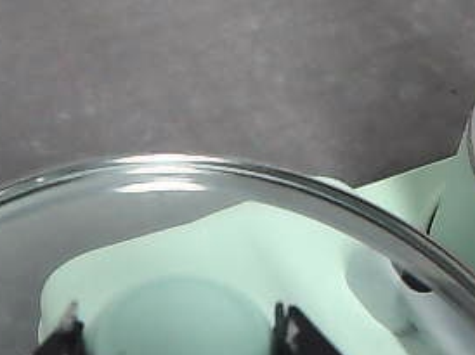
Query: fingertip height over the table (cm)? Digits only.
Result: 27.7
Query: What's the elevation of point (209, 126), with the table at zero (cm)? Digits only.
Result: 0.0
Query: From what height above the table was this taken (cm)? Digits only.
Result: 38.8
